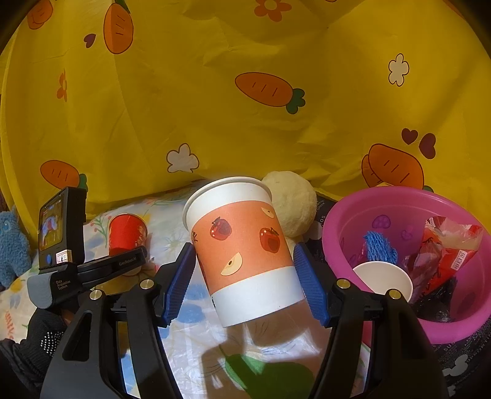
Query: In the wrist camera image, does the pink bucket near (x=396, y=212) need to be moved right or left to be at the orange apple-print paper cup near (x=230, y=220)?
Result: Left
Query: Which side of the image would the pink bucket near (x=396, y=212) move toward on its way to the cream plush ball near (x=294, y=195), the left or the right?
Result: Left
Query: If the robot picked up the red paper cup near (x=128, y=230), would it need to carry it left or right to reach the cream plush ball?
Result: Right
Query: Taking the cream plush ball as the reference, is the orange apple-print paper cup near (x=230, y=220) farther or closer from the camera's point of view?
Result: Closer
Query: In terms of distance from the camera, is the orange apple-print paper cup near (x=230, y=220) closer or farther than the red paper cup near (x=128, y=230)?
Result: Closer
Query: To get the cream plush ball over to the pink bucket near (x=396, y=212), would it have to move closer to the camera or farther from the camera?
Result: Closer
Query: From this view, does the orange apple-print paper cup near (x=230, y=220) appear narrower than 4 cm? True or false?
Result: False
